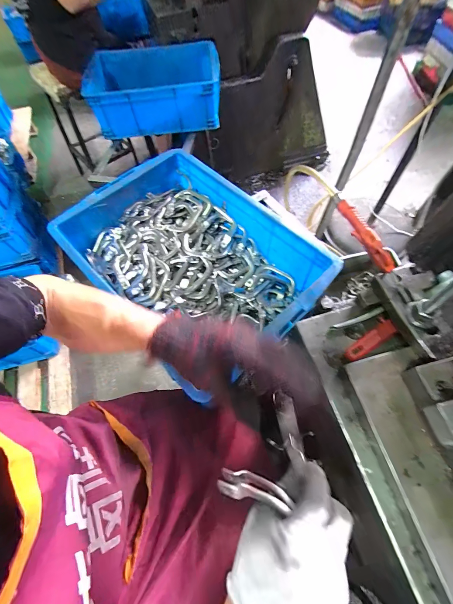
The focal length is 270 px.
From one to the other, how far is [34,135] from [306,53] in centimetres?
213.3

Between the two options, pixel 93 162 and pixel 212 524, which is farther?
pixel 93 162

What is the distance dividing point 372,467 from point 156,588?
1.072 feet

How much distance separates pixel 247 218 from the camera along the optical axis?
0.604 m

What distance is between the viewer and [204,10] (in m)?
1.012

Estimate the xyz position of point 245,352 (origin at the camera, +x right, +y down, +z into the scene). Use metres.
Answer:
(0.019, 0.049, 0.265)

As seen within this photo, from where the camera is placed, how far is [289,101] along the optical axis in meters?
1.422

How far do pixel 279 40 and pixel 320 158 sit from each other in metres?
0.695

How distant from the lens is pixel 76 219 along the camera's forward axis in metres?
0.603

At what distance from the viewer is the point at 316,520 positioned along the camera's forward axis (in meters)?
0.217

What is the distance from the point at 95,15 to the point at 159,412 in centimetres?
153.6

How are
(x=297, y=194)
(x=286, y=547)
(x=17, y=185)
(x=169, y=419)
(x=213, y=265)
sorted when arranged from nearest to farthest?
(x=286, y=547) < (x=169, y=419) < (x=213, y=265) < (x=17, y=185) < (x=297, y=194)

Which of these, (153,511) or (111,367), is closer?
(153,511)

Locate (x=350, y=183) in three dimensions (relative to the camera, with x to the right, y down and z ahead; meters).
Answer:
(0.834, -0.793, 1.839)

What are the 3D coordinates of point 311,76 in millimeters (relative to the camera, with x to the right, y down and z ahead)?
(417, -1103, 1337)

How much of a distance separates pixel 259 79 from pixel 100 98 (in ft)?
2.502

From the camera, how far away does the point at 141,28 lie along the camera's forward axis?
133.0cm

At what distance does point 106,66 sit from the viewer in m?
1.174

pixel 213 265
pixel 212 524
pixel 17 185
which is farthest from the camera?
pixel 17 185

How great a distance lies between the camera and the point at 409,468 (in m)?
0.310

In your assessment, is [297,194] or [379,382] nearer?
[379,382]

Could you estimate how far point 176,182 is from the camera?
69.9 cm

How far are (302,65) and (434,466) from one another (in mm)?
1634
